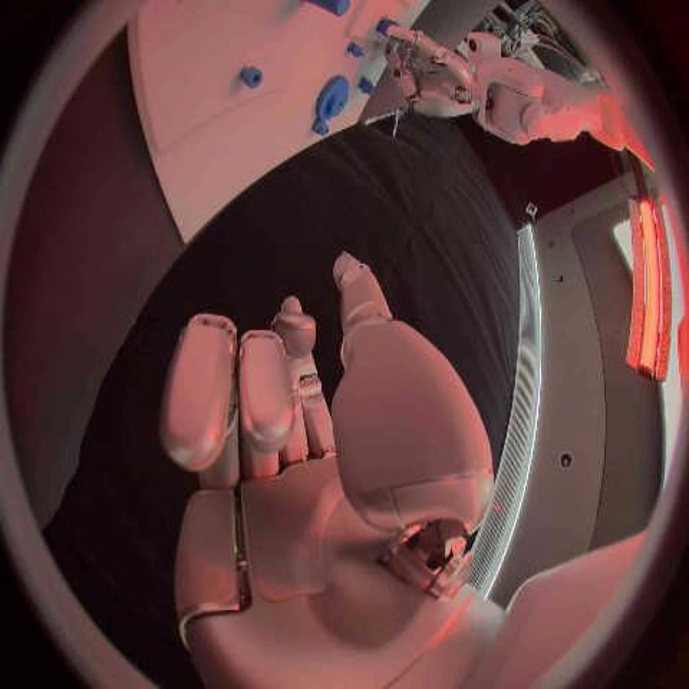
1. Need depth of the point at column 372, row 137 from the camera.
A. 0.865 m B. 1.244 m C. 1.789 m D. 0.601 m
A.
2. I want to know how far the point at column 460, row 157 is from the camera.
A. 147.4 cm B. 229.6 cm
A.
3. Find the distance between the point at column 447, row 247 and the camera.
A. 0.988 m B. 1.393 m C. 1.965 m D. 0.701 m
A.
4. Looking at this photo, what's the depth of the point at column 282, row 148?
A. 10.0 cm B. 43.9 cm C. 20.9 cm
C.
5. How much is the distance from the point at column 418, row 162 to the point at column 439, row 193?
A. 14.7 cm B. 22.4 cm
B.
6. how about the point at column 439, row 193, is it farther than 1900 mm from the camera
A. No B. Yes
A.
